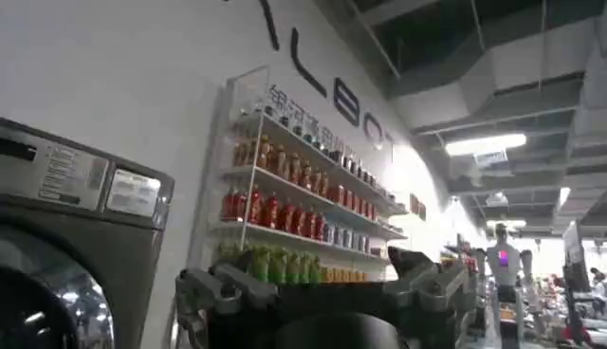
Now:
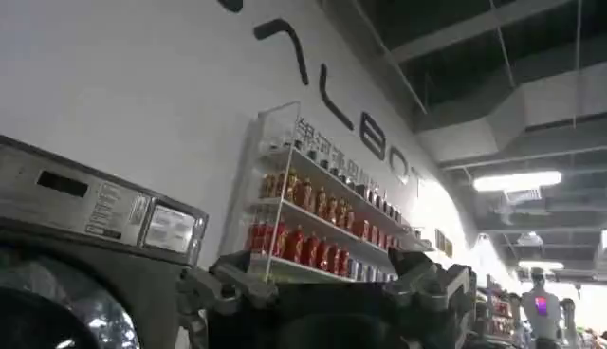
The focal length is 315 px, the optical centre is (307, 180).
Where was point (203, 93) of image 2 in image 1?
[166, 58]
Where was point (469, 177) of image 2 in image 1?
[441, 142]
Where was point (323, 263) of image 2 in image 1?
[300, 228]
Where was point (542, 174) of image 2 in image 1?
[508, 137]
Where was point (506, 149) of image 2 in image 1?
[476, 113]
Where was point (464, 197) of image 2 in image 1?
[436, 162]
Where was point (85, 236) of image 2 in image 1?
[39, 201]
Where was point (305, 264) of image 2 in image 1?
[281, 229]
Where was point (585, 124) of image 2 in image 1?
[549, 87]
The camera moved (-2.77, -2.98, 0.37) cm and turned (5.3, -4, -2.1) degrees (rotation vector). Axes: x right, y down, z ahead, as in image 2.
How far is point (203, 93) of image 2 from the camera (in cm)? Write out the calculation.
In image 1: (166, 58)
Lens distortion: small
Without the rotation = (166, 58) rotated by (-5.3, 4, 2.1) degrees = (199, 89)
Shift in x = 199 − 203 = -4 px, too small to triangulate
Estimated depth ≈ 186.4 cm
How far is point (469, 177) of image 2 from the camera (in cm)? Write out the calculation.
In image 1: (441, 142)
Lens distortion: small
Without the rotation = (441, 142) rotated by (-5.3, 4, 2.1) degrees = (468, 176)
Shift in x = 468 − 469 = -1 px, too small to triangulate
Estimated depth ≈ 627.4 cm
